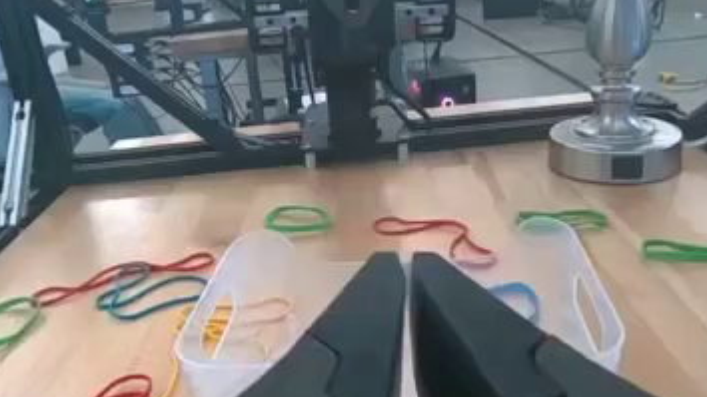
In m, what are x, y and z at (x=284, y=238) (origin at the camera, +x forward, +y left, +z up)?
(0.561, 0.060, -0.034)

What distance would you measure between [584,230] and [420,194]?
167 mm

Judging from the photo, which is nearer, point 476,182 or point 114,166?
point 476,182

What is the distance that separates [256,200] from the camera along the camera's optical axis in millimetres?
669

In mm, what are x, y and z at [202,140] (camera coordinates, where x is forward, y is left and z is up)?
(796, 186, 72)

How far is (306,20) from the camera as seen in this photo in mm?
572

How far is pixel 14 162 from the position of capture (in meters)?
0.694

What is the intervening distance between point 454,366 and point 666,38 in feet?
15.465

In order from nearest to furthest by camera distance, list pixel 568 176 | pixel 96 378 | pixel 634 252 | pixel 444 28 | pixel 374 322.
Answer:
1. pixel 374 322
2. pixel 96 378
3. pixel 634 252
4. pixel 444 28
5. pixel 568 176

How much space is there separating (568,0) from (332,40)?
3.960 m

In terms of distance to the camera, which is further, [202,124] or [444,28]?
[202,124]

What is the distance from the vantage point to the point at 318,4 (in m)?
0.544

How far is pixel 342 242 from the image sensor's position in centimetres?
55.8

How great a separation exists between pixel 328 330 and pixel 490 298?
0.025 m

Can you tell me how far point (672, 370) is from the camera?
0.367m

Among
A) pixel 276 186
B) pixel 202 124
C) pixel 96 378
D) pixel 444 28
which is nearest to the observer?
pixel 96 378

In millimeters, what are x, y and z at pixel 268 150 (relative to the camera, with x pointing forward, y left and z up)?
(761, 100, 57)

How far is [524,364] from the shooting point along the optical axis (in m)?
0.070

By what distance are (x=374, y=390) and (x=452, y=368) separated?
0.80 inches

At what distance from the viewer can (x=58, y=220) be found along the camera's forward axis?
26.24 inches

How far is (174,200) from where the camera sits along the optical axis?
0.692m

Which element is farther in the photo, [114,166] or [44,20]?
[114,166]

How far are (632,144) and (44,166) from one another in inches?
25.16
